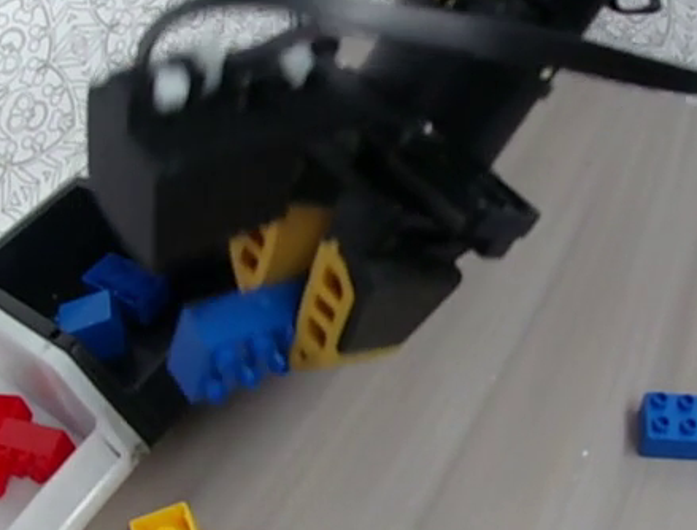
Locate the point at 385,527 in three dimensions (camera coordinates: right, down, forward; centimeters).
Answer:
(1.7, 12.9, 31.0)

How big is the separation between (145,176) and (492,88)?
0.105 metres

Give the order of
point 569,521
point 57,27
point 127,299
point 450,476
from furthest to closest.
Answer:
point 57,27, point 127,299, point 450,476, point 569,521

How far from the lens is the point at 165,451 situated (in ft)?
1.179

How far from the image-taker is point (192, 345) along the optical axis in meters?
0.224

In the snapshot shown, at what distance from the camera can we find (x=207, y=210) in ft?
0.490

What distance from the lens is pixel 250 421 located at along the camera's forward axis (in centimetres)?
37.1

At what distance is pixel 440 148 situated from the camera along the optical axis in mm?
193

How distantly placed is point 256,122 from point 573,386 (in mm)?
278

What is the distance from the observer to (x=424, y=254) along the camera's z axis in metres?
0.218

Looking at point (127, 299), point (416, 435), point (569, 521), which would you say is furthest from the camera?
point (127, 299)

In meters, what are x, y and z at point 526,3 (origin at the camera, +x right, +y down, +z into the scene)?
(0.050, -0.077, 0.177)

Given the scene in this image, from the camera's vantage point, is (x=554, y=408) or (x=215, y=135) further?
(x=554, y=408)

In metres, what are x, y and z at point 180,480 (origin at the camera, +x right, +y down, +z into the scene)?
(-0.095, 0.117, 0.344)

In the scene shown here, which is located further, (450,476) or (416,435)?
(416,435)

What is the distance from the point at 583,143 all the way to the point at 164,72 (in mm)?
485

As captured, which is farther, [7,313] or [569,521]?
[7,313]

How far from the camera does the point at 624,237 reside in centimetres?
45.8

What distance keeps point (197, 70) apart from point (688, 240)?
412 mm

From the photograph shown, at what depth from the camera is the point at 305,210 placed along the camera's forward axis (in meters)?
0.223

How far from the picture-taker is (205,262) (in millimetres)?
412

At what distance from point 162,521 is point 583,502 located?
21.4cm

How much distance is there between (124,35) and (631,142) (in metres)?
0.531
